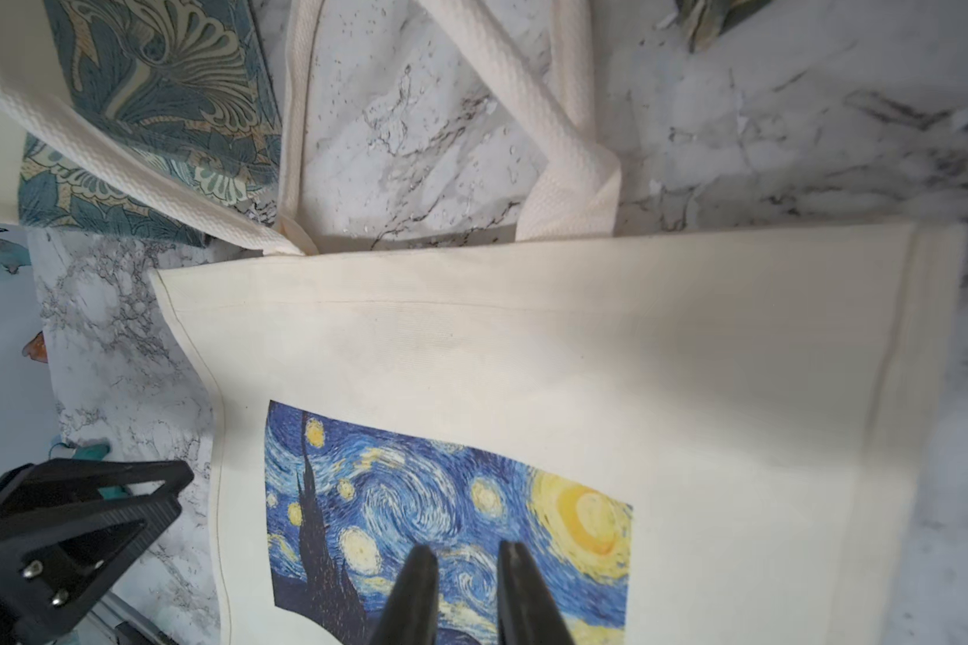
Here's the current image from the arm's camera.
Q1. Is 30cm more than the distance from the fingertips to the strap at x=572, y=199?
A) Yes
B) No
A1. A

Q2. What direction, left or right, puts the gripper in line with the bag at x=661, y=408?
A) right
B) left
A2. A

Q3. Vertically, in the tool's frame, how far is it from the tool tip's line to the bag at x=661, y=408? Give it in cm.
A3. up by 0.5cm

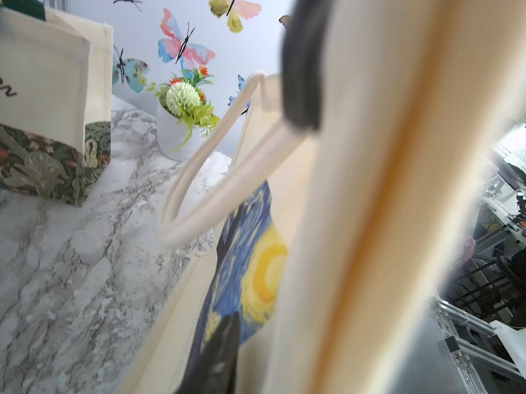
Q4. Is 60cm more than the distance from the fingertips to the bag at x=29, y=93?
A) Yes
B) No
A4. A

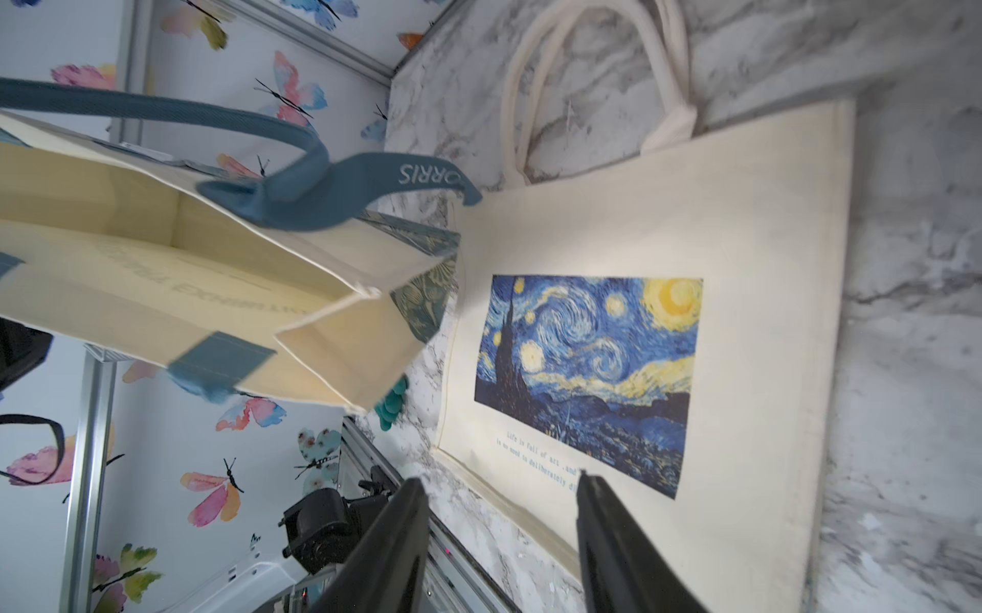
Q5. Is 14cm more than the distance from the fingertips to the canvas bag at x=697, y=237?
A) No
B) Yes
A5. A

